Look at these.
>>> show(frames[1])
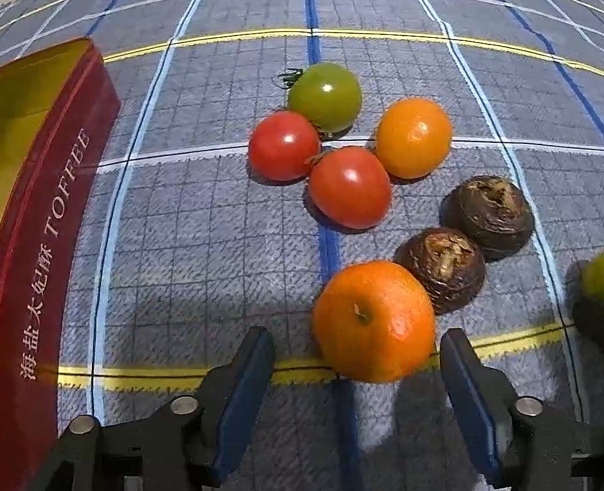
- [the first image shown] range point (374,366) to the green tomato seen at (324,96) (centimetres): 11.5
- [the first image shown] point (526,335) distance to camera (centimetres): 12.8
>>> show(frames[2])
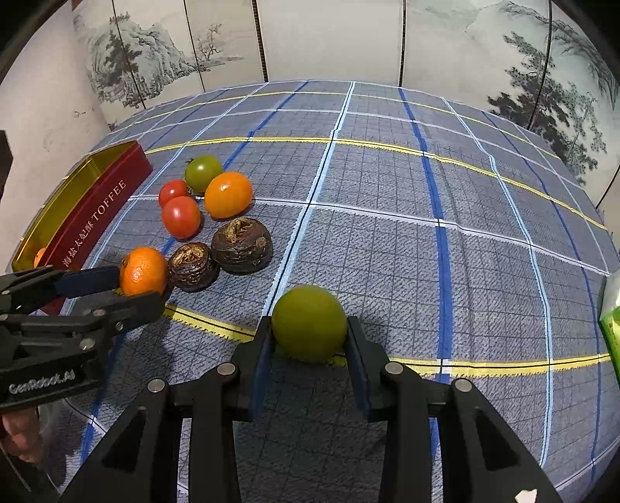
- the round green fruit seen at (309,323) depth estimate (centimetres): 9.8
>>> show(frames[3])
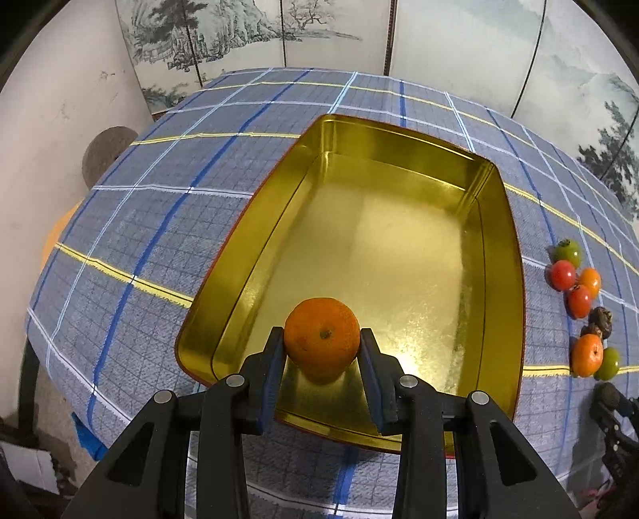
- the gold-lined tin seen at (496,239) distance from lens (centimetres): 16.0
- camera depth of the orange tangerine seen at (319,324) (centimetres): 10.8
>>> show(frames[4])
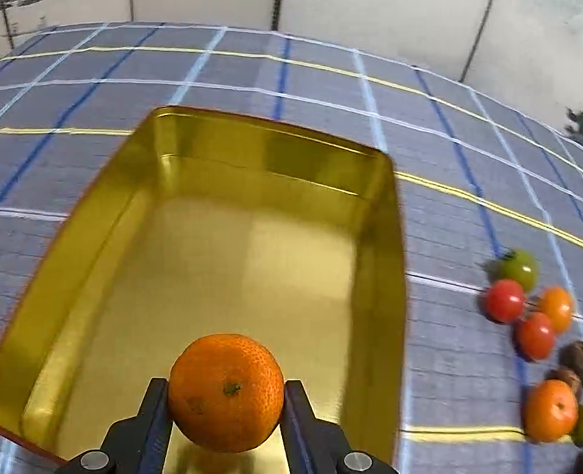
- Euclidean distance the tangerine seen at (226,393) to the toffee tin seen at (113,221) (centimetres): 16.8
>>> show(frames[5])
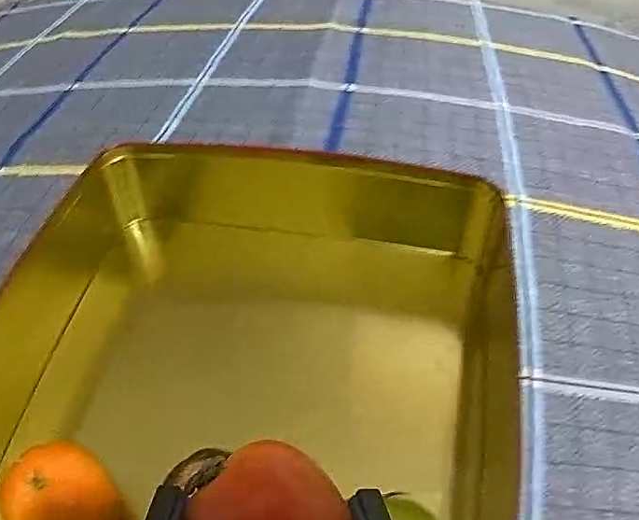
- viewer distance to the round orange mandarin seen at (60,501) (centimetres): 14.7
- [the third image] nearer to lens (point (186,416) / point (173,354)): point (186,416)
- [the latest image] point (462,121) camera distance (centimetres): 35.1
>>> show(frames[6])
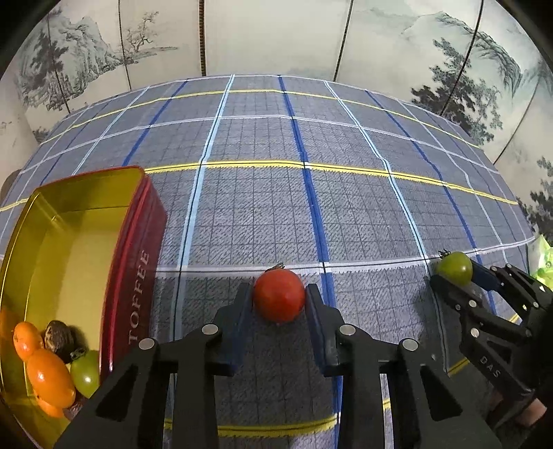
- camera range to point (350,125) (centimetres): 27.3
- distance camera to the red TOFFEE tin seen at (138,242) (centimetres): 11.2
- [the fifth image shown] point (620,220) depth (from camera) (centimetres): 28.8
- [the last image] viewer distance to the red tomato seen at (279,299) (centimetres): 10.8
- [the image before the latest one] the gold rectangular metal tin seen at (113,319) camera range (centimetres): 23.4
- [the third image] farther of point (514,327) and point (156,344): point (156,344)
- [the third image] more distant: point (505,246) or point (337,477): point (505,246)
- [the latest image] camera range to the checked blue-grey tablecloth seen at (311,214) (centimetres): 17.4
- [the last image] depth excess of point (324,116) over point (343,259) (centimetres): 12.2
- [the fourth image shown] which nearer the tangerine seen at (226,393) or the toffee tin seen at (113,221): tangerine
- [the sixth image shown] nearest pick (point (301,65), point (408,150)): point (408,150)
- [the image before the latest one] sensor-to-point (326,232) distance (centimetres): 26.5
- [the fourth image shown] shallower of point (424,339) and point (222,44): point (424,339)
